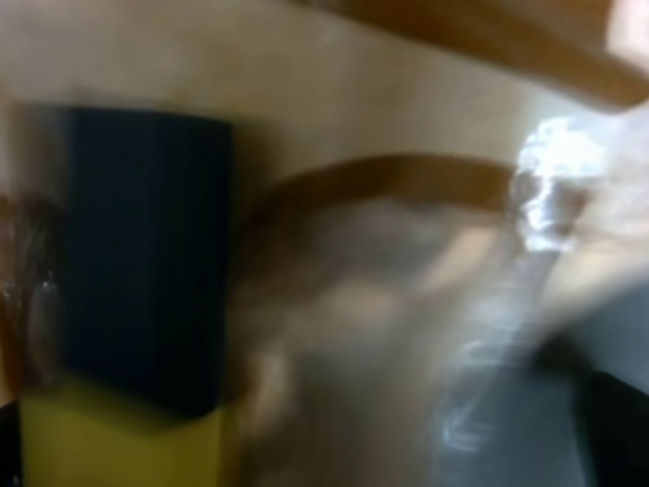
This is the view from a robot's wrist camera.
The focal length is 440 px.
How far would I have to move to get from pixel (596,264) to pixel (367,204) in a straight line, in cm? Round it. 5
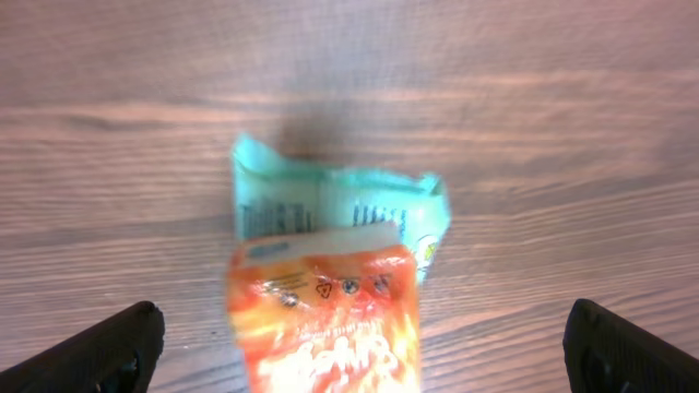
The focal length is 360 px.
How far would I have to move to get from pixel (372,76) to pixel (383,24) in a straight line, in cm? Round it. 3
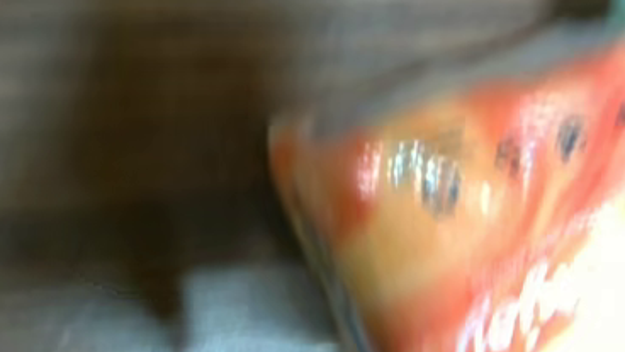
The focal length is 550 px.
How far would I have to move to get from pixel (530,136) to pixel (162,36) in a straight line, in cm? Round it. 6
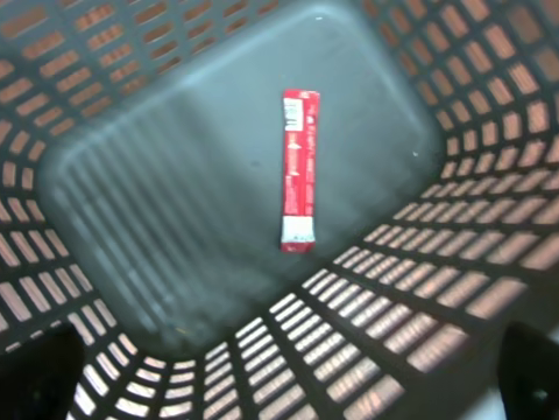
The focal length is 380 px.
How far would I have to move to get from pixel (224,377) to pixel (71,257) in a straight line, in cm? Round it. 17
